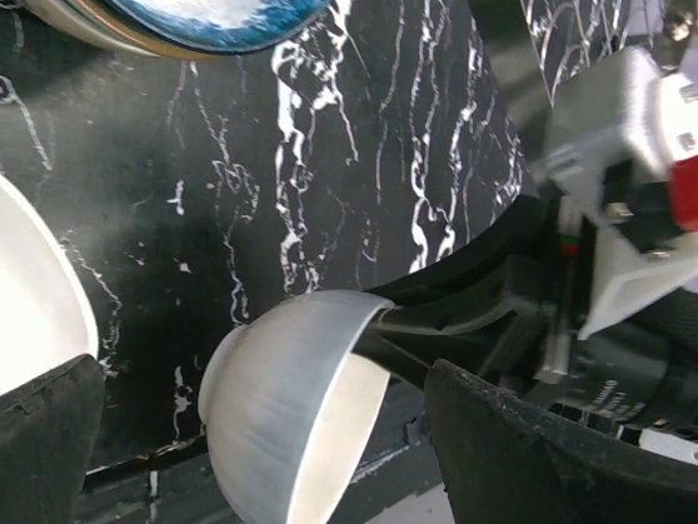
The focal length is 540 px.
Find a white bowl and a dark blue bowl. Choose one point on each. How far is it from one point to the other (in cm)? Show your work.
White bowl: pixel (293, 390), depth ≈ 19.9 cm
Dark blue bowl: pixel (212, 24), depth ≈ 15.9 cm
Offset in the image plane ≈ 11.7 cm
Depth offset = 19.9 − 15.9 = 4.0 cm
Distance = √(offset in the image plane² + depth offset²) = √(11.7² + 4.0²) = 12.4 cm
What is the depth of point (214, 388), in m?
0.232
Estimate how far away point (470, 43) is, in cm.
40.2
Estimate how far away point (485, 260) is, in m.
0.213
